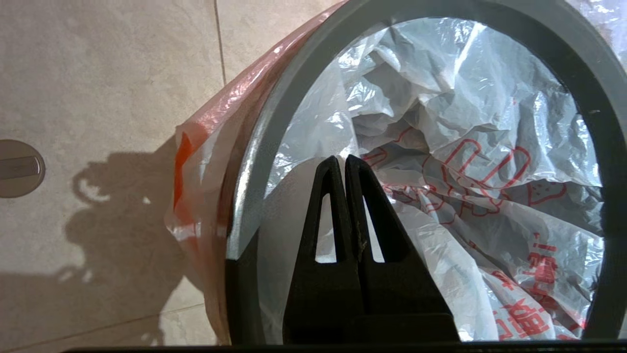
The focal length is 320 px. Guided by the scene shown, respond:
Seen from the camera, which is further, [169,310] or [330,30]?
[169,310]

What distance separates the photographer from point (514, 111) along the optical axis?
18.7 cm

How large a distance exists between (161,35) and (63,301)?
0.314 meters

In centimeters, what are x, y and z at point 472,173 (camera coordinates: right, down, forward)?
(10.8, -0.7, 21.5)

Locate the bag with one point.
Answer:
[340,159]

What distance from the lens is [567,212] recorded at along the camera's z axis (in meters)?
0.202

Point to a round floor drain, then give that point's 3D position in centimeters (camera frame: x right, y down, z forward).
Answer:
(17, 168), at (-30.7, -1.6, 32.7)

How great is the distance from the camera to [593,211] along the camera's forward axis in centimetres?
19.4

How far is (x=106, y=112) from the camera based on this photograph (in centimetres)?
35.2

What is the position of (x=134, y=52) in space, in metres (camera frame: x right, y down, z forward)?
(-0.205, -0.151, 0.362)

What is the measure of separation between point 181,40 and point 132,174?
0.168 metres

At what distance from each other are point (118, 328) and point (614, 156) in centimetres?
46.4

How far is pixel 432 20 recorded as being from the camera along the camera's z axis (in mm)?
148

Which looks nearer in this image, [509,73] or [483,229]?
[509,73]

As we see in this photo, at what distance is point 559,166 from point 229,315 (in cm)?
20.9

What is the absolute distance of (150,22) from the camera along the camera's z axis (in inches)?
14.44

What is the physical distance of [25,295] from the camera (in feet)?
1.077

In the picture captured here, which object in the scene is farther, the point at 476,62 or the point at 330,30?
the point at 476,62

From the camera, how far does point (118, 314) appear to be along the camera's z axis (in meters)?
0.354
